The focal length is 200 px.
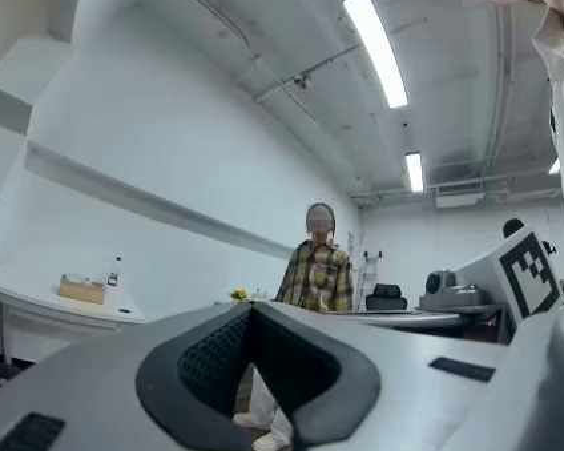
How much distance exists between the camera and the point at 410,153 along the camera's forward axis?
2.523 m

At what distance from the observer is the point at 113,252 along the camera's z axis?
1107 millimetres

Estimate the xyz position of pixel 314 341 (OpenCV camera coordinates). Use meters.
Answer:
(0.014, 0.045, 0.075)

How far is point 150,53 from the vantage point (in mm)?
1123

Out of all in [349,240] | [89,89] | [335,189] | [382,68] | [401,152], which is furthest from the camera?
[349,240]

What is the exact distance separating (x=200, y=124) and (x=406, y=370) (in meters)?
1.918

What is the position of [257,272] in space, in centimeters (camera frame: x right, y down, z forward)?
(-27.1, 53.0, 225.1)

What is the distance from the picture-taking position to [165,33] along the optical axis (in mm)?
1202

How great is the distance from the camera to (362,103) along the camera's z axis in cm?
238.0

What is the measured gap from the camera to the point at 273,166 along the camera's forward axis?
234.8 cm

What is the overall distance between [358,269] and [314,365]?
4992mm

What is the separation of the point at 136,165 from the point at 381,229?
4866 millimetres

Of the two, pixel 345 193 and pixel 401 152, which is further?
pixel 345 193

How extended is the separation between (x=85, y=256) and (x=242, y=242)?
1428 mm

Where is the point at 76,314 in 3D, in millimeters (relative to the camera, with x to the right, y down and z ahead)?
(-833, 403, 554)

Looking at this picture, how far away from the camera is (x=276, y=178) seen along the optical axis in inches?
93.33

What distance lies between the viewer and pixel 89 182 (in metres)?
0.972

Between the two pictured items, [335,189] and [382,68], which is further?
[335,189]

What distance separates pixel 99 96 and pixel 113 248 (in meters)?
1.082

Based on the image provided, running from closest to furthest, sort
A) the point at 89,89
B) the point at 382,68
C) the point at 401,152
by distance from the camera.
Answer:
the point at 89,89, the point at 382,68, the point at 401,152

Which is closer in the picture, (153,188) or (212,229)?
(153,188)

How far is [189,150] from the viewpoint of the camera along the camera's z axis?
1463mm

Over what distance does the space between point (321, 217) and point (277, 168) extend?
1.336 meters
